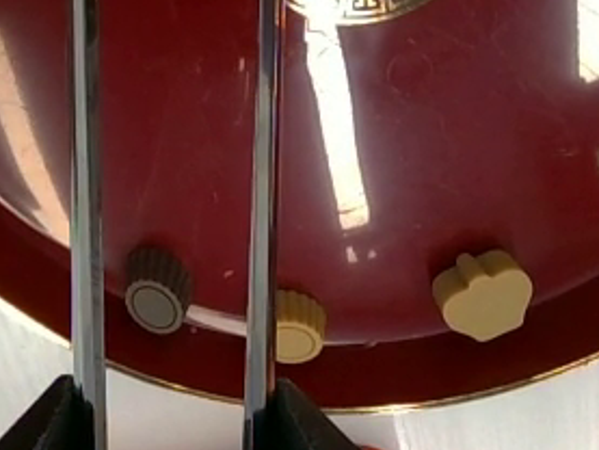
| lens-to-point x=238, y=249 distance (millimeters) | 266 |
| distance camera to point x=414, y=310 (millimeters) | 280 |
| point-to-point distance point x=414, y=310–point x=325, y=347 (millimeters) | 31 |
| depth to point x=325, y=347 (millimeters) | 281 |
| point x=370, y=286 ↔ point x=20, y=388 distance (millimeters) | 128 |
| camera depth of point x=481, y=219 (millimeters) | 267 |
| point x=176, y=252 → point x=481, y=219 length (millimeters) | 94 |
